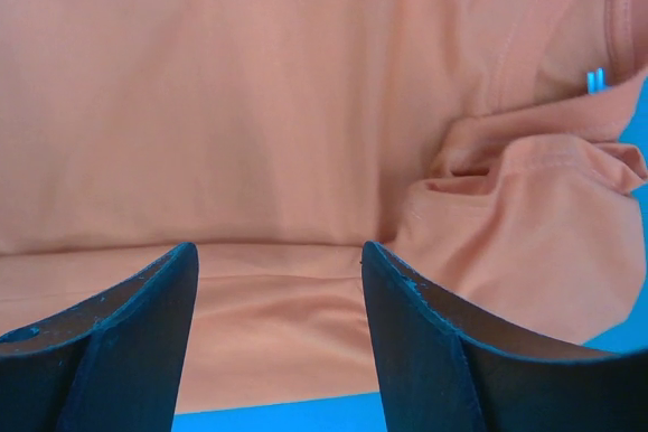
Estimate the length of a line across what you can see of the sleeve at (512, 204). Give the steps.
True size: about 12.1 cm
Opposite edges: (406, 204), (638, 206)
Apparent size = sqrt((638 - 406)^2 + (206 - 204)^2) = 232 px
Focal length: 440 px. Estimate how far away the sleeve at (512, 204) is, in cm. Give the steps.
Depth = focal length * true size / apparent size = 440 * 12.1 / 232 = 22.9 cm
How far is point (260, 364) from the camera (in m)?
0.27
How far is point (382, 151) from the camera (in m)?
0.26
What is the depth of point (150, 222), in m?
0.26
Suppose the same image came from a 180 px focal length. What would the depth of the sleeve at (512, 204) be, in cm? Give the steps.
Depth = focal length * true size / apparent size = 180 * 12.1 / 232 = 9.4 cm
